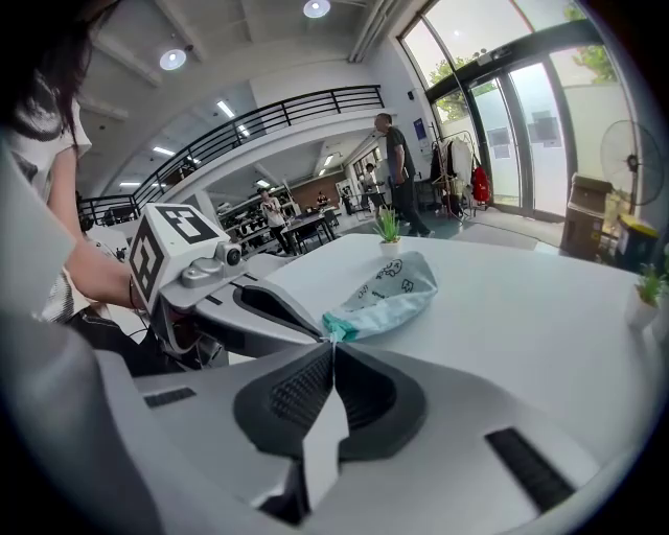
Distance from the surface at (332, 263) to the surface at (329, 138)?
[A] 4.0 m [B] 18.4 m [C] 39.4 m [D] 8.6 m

[A]

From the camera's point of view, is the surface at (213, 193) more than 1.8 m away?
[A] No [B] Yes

[B]

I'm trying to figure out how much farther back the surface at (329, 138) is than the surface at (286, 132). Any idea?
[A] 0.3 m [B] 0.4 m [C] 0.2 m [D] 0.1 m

[B]

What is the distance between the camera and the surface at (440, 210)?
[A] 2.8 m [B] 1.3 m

[A]

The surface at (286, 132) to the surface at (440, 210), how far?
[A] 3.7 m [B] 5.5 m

[A]

